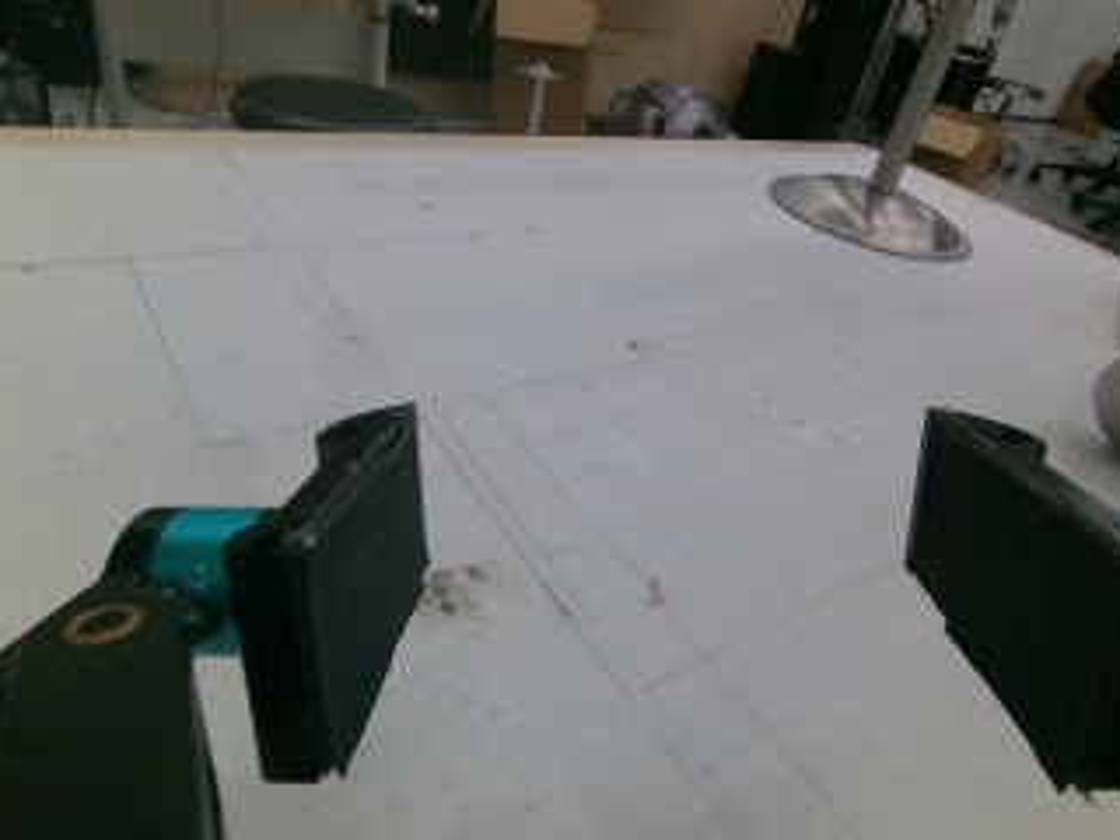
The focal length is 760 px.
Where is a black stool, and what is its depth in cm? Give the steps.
Pixel: (278, 103)
Edge pixels: (232, 103), (414, 103)
Size in the image = 414 - 232 = 182 px
Real size ~ 29.2 cm
Distance = focal length * real size / size in the image = 760 * 29.2 / 182 = 121.9 cm
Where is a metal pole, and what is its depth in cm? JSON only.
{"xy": [901, 148], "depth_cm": 52.1}
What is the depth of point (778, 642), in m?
0.20
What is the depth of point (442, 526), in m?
0.21
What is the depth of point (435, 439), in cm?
24.6
